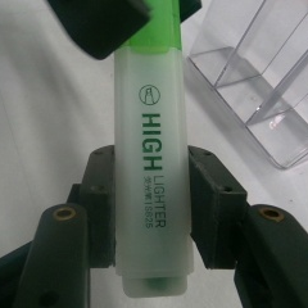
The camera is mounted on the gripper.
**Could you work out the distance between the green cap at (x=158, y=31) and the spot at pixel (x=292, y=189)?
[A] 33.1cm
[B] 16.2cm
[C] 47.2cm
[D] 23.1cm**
[B]

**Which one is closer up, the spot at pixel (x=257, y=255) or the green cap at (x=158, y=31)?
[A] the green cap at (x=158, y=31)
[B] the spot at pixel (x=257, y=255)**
[B]

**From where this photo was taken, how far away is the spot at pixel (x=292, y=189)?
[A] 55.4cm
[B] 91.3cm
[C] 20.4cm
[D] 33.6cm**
[C]

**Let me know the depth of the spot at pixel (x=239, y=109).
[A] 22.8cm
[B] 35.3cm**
[A]

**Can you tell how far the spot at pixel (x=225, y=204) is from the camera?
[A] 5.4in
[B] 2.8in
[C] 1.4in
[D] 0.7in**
[B]

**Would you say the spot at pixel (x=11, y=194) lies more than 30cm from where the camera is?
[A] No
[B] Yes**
[A]

